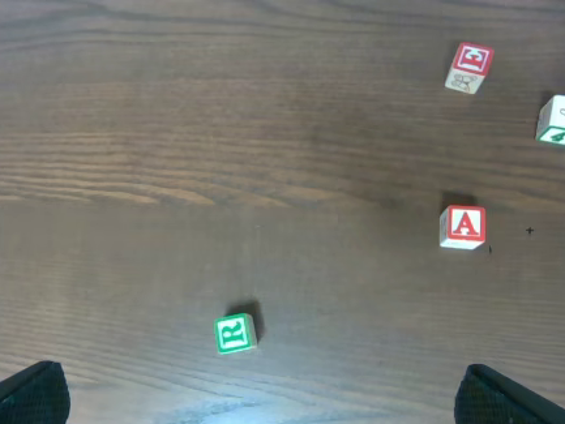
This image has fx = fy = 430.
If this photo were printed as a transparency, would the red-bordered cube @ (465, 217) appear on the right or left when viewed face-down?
Left.
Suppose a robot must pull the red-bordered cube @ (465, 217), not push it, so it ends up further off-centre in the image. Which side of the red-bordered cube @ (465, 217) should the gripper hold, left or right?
Right.
